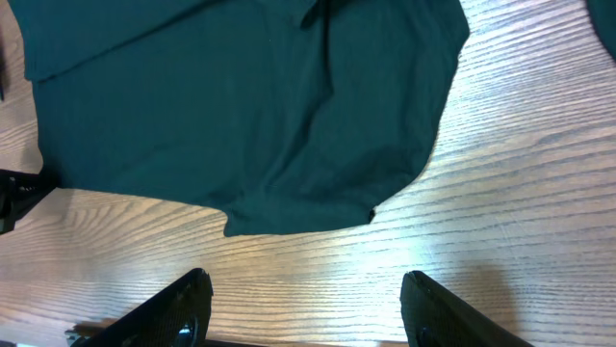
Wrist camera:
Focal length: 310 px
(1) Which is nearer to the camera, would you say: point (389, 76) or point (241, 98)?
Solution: point (389, 76)
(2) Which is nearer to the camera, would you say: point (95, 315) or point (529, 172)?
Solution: point (529, 172)
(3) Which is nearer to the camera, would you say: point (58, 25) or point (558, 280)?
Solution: point (558, 280)
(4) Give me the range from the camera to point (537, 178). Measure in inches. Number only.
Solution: 9.5
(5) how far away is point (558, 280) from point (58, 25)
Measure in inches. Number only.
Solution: 25.8
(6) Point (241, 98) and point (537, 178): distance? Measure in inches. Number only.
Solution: 11.1
